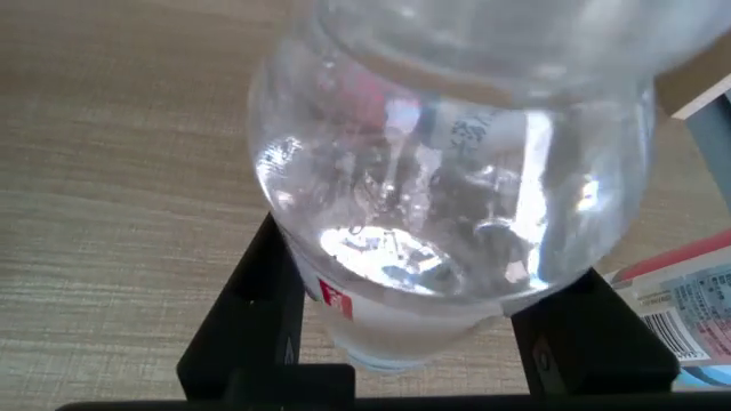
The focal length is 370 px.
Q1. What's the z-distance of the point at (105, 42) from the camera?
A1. 0.240m

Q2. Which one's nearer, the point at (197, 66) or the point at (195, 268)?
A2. the point at (195, 268)

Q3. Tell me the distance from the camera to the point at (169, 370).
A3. 0.167m

